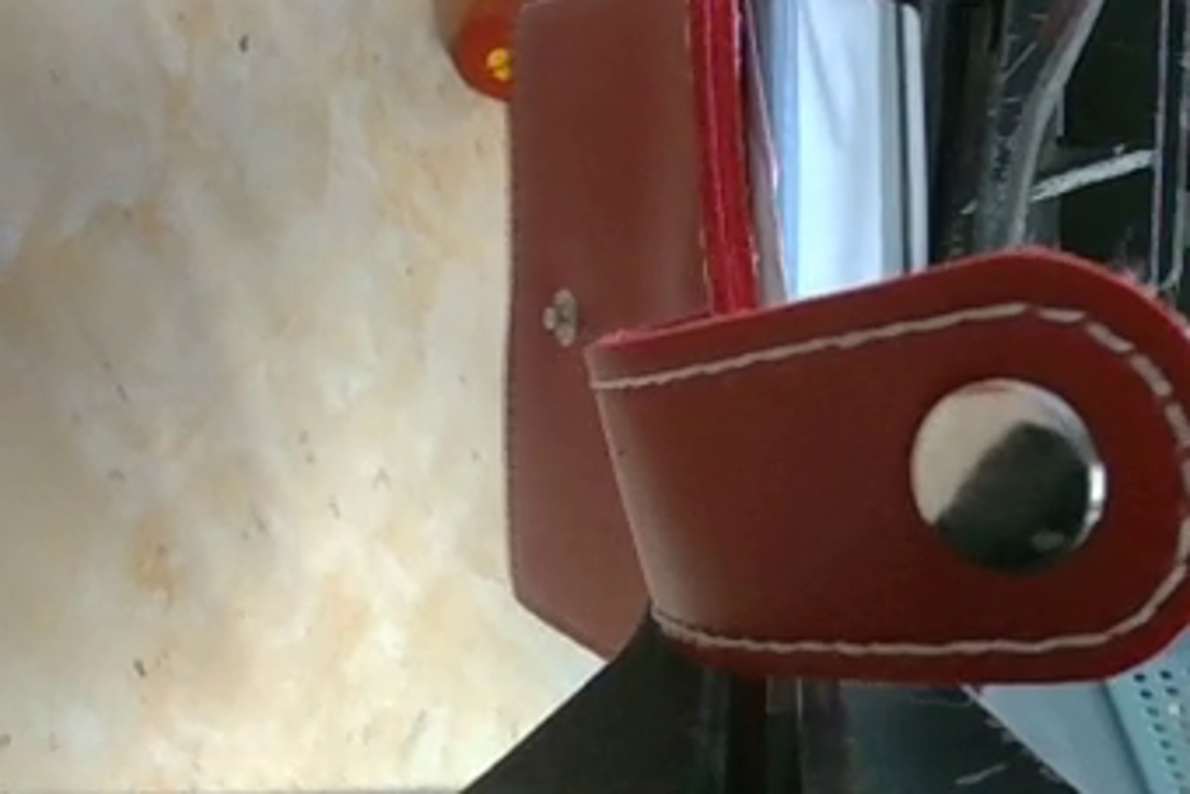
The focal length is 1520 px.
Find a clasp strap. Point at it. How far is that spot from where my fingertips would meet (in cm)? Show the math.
Where the fingertips would meet: at (781, 550), depth ≈ 14.9 cm
Clasp strap: at (901, 463), depth ≈ 8.0 cm
Ahead = object depth - fingertip depth = 8.0 - 14.9 = -6.9 cm
Right of the fingertips ≈ 0.6 cm
Down from the fingertips ≈ -1.4 cm
Total distance = √(ahead² + right² + down²) = √((-6.9)² + 0.6² + (-1.4)²) = 7.1 cm
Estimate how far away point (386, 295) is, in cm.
33.4
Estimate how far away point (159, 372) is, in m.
0.265
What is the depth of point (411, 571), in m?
0.319
